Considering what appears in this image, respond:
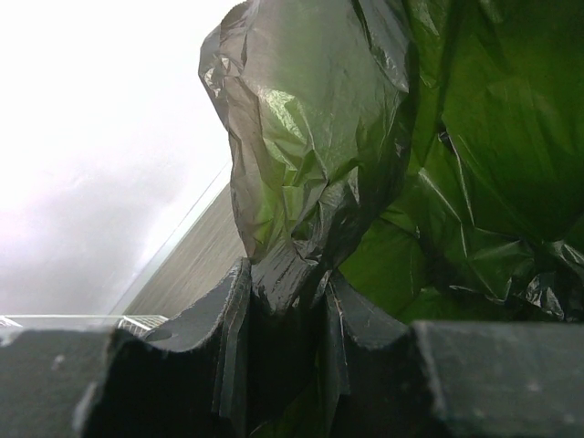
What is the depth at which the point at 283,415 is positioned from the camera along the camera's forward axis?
116 millimetres

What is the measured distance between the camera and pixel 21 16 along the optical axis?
31.6 centimetres

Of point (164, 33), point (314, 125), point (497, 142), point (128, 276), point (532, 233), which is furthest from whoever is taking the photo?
point (128, 276)

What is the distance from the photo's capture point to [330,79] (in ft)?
0.36

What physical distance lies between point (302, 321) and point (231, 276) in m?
0.03

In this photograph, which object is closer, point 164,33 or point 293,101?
point 293,101

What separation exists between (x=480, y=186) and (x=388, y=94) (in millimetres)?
170

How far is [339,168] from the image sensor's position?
10.6 cm

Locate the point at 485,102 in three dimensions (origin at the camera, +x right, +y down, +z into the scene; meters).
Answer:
(0.121, -0.074, 0.223)

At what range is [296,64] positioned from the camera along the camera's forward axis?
0.11 meters

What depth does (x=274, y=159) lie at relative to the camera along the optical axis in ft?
0.36

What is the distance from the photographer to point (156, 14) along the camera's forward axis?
1.289 feet

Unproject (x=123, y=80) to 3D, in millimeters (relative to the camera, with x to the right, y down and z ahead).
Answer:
(-196, -163, 412)

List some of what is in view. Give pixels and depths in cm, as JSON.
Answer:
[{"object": "bag", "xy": [301, 137], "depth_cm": 10.6}]

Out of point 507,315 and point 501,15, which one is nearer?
point 501,15

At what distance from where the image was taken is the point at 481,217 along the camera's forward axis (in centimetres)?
25.4

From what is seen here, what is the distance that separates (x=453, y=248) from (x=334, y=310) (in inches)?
7.64

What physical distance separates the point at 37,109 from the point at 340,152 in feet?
1.29
